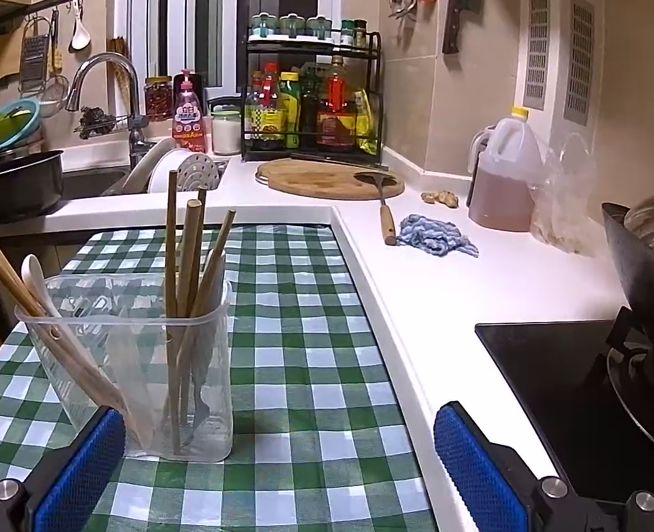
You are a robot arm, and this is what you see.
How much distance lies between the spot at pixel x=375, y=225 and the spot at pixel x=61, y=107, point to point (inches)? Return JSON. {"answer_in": 44.4}
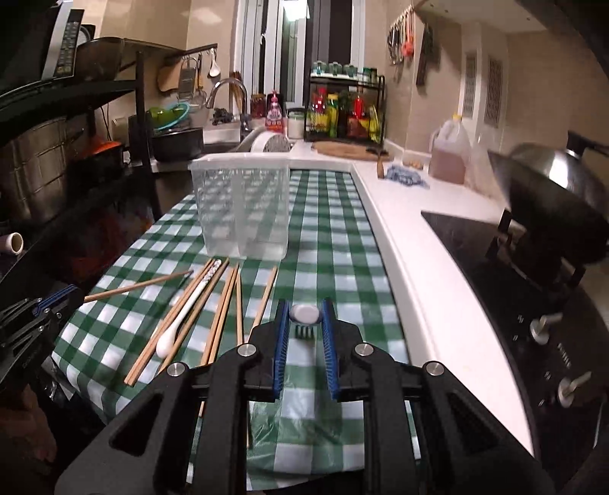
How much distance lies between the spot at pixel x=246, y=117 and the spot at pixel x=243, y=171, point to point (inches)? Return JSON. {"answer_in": 39.1}
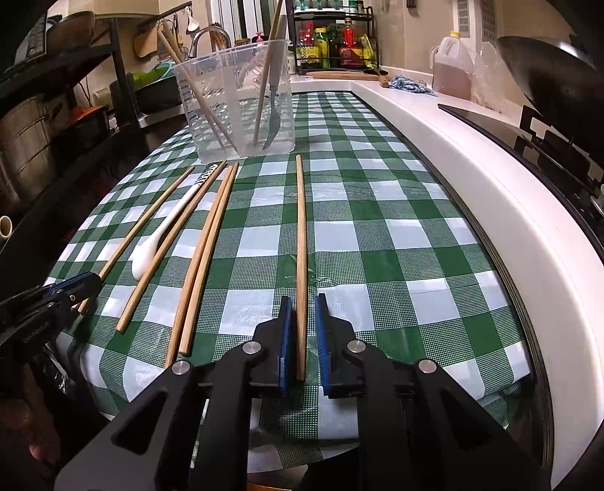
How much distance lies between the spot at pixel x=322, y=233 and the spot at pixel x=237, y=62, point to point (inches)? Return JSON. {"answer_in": 9.0}
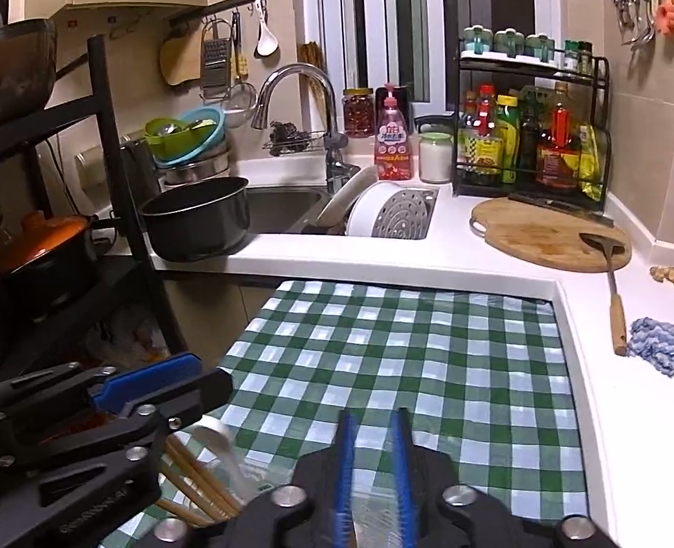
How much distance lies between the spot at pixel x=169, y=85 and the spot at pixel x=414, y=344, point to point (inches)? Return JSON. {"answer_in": 50.3}
